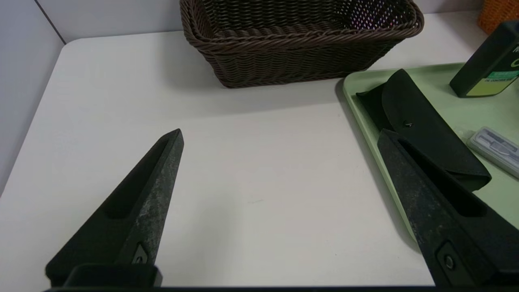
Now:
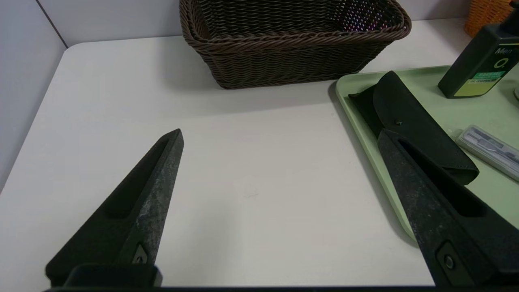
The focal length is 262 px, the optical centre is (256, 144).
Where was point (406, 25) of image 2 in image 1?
[418, 21]
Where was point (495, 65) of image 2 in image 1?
[512, 64]
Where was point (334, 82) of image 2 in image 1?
[341, 79]
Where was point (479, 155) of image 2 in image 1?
[491, 159]
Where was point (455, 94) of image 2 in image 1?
[468, 93]
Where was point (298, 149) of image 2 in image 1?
[303, 152]
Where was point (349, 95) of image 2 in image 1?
[357, 94]
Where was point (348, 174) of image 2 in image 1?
[354, 179]
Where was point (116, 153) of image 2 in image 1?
[117, 155]
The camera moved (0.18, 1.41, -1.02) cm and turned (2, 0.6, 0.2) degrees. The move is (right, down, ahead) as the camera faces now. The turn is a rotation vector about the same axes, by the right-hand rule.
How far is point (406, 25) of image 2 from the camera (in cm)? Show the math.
Match in image 1: (418, 21)
Lens distortion: small
Corrected for the turn = (418, 21) rotated by (-2, -0.6, -0.2) degrees = (411, 32)
Disparity in y = 32 - 25 = 7 px, too small to triangulate
Depth by eye ≈ 33.7 cm
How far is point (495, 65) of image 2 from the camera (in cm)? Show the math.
Match in image 1: (512, 64)
Lens distortion: small
Corrected for the turn = (512, 64) rotated by (-2, -0.6, -0.2) degrees = (504, 74)
Disparity in x = 504 - 495 = 9 px, too small to triangulate
Depth by eye ≈ 34.6 cm
